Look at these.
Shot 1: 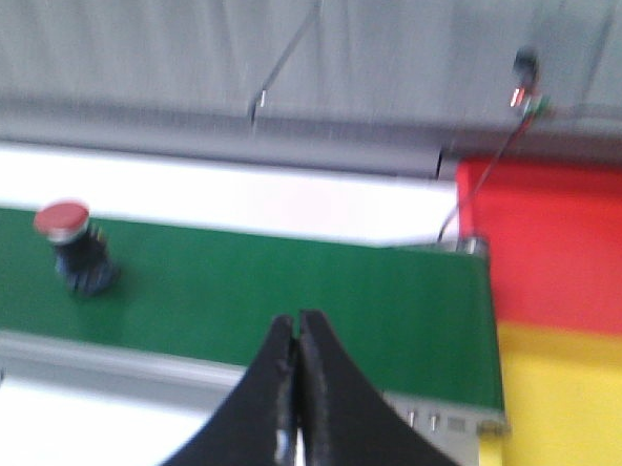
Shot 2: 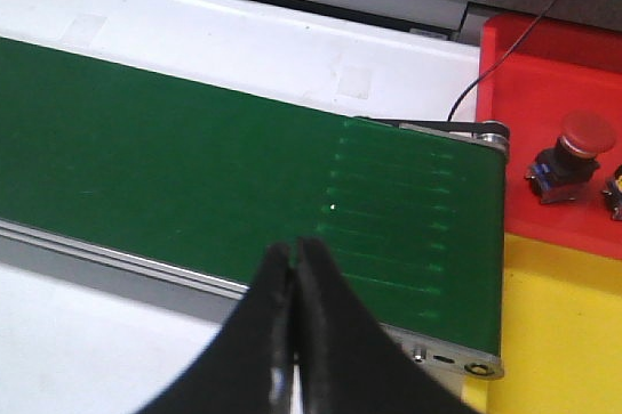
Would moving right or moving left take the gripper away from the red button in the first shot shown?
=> Right.
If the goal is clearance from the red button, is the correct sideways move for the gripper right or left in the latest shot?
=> Left.
